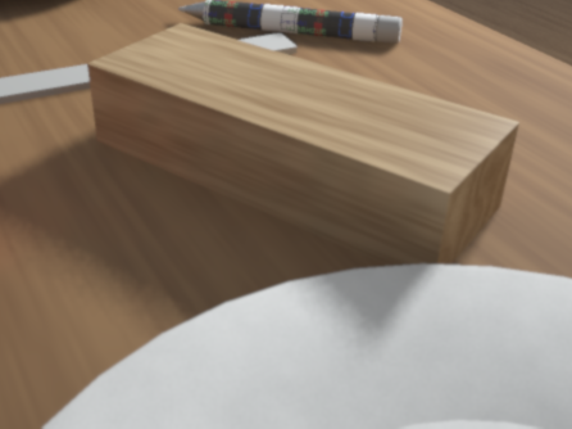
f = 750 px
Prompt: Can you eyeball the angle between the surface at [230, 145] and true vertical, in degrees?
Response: About 0°

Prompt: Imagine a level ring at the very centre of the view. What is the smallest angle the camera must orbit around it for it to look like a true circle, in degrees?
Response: About 55°

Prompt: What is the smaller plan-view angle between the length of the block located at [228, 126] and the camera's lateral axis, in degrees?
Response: About 35°

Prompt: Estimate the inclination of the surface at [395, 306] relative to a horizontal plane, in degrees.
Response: About 9°

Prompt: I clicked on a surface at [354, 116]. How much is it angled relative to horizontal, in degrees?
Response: About 0°

